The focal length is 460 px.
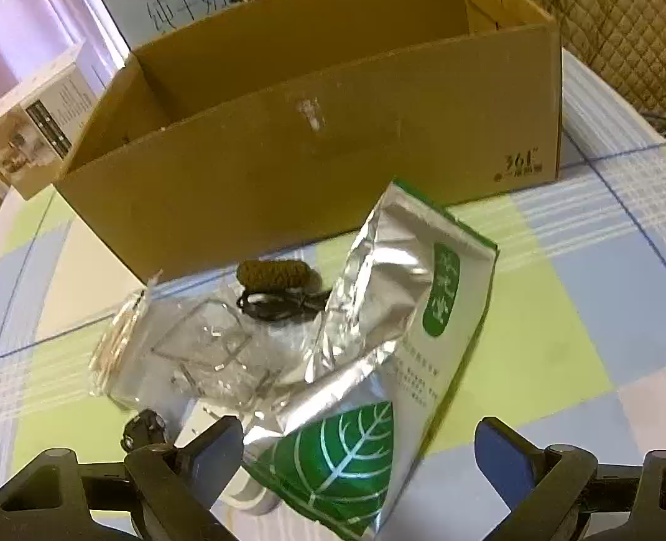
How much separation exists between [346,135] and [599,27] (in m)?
0.61

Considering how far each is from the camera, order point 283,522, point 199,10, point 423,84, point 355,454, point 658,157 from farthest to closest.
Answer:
point 199,10
point 658,157
point 423,84
point 283,522
point 355,454

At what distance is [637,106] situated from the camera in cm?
69.7

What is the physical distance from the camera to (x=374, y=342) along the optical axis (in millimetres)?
217

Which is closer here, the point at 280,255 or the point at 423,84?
the point at 423,84

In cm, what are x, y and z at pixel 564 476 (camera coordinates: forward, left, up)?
(7.4, -4.4, -3.8)

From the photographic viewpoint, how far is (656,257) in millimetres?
248

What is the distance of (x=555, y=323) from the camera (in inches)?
9.65

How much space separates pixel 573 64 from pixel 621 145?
0.14 m

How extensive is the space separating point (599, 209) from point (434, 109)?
137 mm

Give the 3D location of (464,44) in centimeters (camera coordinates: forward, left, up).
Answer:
(22.6, -6.9, 12.5)

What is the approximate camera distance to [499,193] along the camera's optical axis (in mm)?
317

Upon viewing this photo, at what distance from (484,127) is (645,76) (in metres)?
0.66

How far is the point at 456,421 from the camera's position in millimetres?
229

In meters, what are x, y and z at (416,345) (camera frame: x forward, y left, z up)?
(0.219, -0.040, -0.036)

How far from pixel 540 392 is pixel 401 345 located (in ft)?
0.27

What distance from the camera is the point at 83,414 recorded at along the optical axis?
308 mm

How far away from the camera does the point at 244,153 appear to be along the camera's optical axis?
27.3 centimetres

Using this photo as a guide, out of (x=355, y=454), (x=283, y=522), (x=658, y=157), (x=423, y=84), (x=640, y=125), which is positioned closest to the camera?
(x=355, y=454)

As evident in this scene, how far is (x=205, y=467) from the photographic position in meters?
0.10

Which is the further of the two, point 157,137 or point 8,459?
point 8,459

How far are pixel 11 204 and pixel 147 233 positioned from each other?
1.485ft

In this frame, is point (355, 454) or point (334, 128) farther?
point (334, 128)
